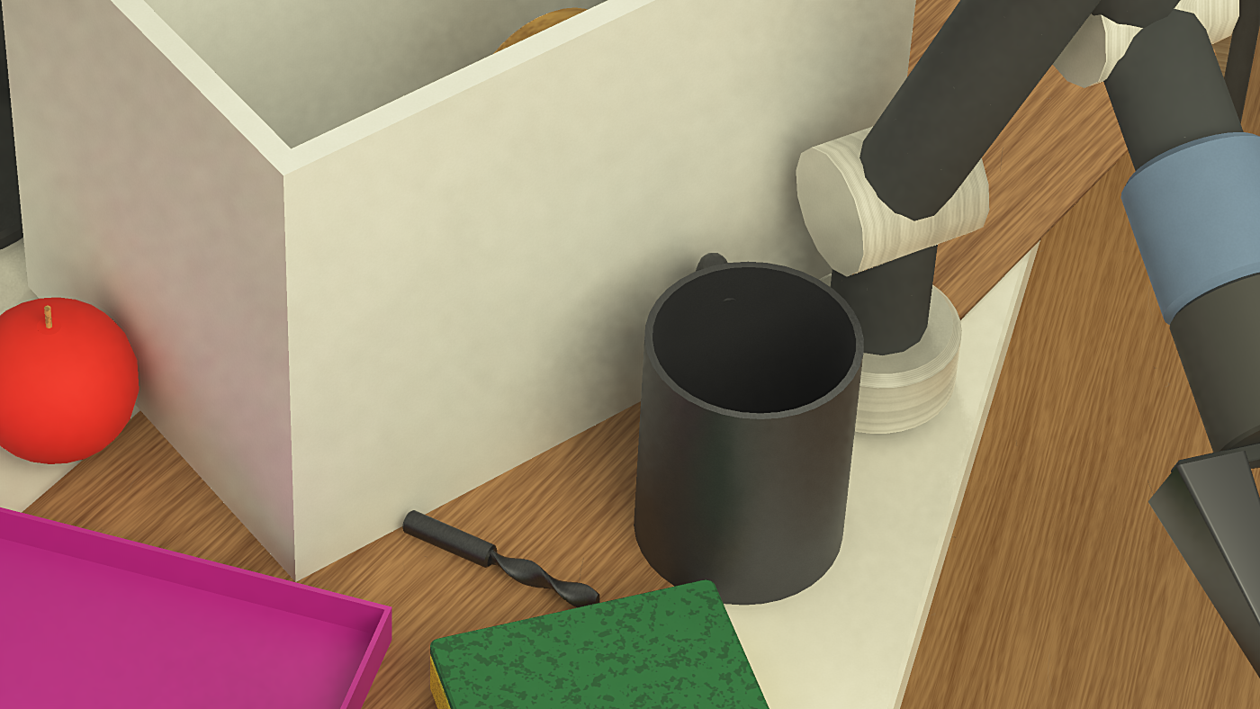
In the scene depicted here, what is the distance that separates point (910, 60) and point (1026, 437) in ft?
2.690

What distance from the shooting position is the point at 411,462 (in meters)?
1.641

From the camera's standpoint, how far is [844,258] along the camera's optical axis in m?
1.644

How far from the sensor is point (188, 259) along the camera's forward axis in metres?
1.590

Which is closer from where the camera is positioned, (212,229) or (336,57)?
(212,229)

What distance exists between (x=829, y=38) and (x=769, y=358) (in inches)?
5.06

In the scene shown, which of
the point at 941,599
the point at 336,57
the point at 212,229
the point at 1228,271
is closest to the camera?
the point at 1228,271

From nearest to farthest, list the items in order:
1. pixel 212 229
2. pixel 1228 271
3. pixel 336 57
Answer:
pixel 1228 271
pixel 212 229
pixel 336 57

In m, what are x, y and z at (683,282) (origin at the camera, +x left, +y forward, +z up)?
(-0.021, 1.614, 0.028)

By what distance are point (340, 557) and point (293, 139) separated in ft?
0.718

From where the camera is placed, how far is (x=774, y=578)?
64.31 inches

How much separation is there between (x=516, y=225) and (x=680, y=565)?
0.154m

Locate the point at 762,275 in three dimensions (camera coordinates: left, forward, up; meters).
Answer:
(-0.052, 1.624, 0.031)

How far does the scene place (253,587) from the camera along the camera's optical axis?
1.622m

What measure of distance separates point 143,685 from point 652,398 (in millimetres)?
224

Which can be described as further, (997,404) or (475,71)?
(997,404)

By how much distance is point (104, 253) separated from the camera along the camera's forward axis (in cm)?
166.0

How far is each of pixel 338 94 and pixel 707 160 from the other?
0.213 metres

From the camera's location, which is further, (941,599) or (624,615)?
(941,599)

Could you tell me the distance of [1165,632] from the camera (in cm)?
254.8

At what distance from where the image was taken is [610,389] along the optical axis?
66.81 inches

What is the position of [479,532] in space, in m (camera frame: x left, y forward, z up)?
(0.060, 1.663, -0.071)

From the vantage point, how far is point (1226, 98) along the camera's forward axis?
149.8cm
